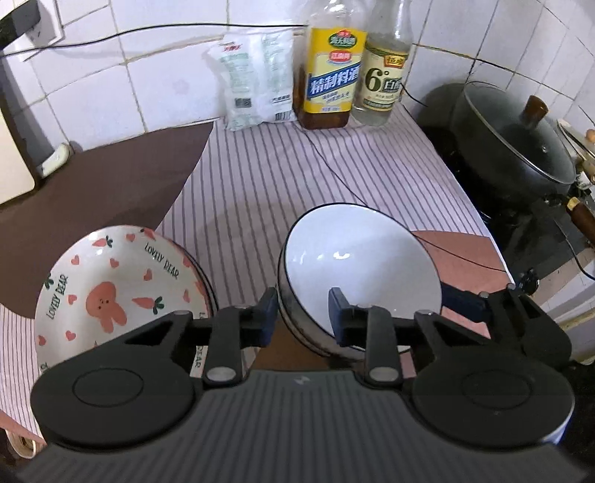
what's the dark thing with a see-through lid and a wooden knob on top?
a cooking pot
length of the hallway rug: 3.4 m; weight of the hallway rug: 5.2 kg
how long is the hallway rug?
3.4 m
Range to the brown mat near [123, 175], in m? Roughly is fine. Leave out the unit.
0.33
If you stretched a string from the white bowl near [357, 268] straight to the tiled wall near [167, 74], how long would it be, in m? Roughly is fine. Leave out the unit.
0.35
Which has more distance from the camera: the white bowl near [357, 268] or the white packet near [257, 78]?
white packet
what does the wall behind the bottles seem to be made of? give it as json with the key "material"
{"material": "ceramic tile"}
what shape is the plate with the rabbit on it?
round
